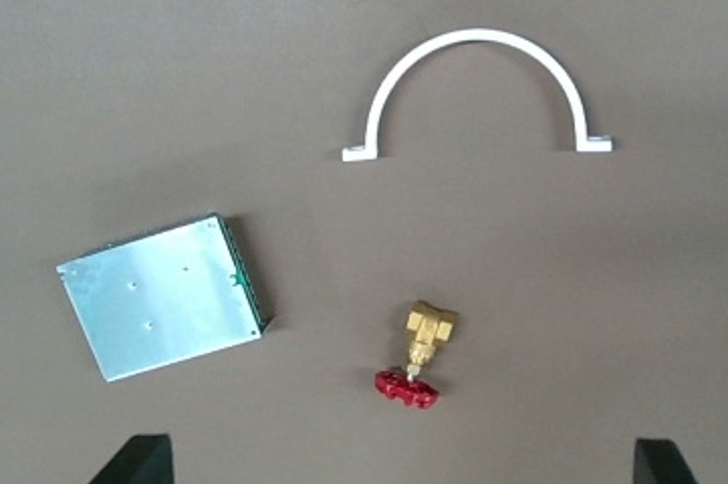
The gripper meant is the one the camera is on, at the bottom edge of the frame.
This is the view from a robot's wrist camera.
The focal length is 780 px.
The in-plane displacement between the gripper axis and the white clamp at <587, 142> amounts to 10.9 cm to the right and 5.8 cm up.
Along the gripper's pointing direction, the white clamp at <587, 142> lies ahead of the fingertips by 41.4 cm.
